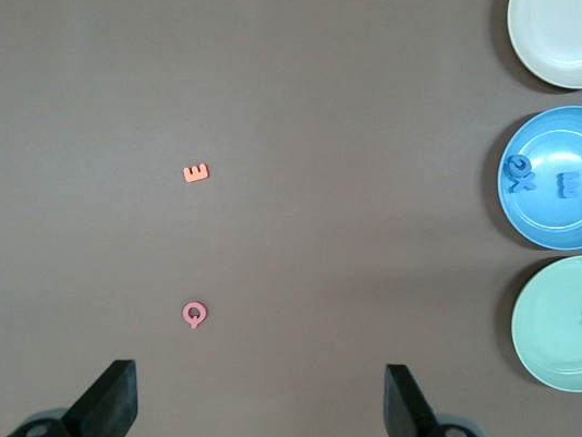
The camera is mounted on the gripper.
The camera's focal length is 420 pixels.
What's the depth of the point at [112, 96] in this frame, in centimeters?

59.8 centimeters.

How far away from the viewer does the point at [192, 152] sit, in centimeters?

60.3 centimeters.

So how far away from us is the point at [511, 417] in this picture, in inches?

24.7 inches.

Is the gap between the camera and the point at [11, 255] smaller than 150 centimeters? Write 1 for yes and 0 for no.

1

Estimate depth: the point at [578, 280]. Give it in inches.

23.9 inches.

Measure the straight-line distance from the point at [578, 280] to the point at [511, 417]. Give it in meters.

0.227 meters.

